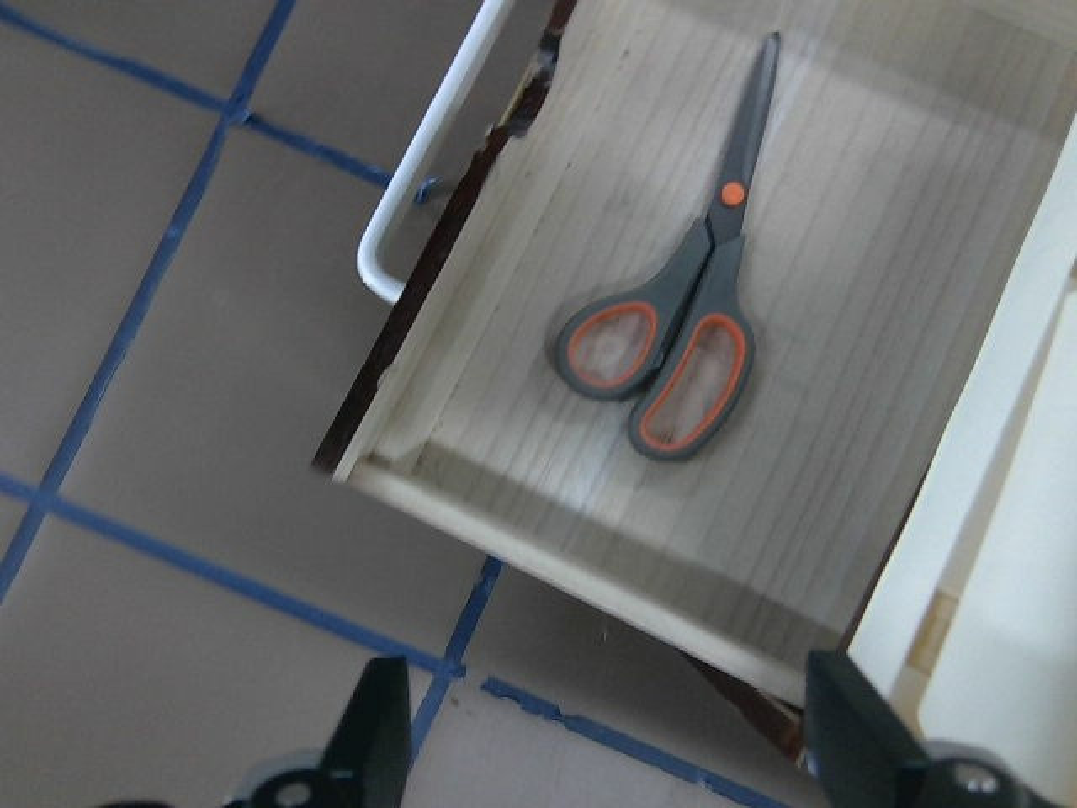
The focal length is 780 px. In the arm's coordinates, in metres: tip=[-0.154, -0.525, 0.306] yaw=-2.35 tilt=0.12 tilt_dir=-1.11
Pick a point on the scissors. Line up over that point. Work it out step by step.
Scissors: pixel (670, 337)
Where the gripper would land: (555, 540)
Error right in the picture ≈ 0.053 m
Error up in the picture ≈ 0.090 m
Picture right, in the arm's axes = (cos(yaw), sin(yaw)) = (cos(-2.35), sin(-2.35)) = (-0.703, -0.711)
Picture up, in the arm's axes = (-sin(yaw), cos(yaw)) = (0.711, -0.703)
Move = error right · picture right + error up · picture up = 0.053 · (-0.703, -0.711) + 0.090 · (0.711, -0.703) = (0.027, -0.101) m
New position = tip + move = (-0.154, -0.525) + (0.027, -0.101) = (-0.127, -0.626) m
Length of the move = √(0.027² + (-0.101)²) = 0.105 m
Lined up before moving (within 0.02 m)? 0.105 ≥ 0.02, so no
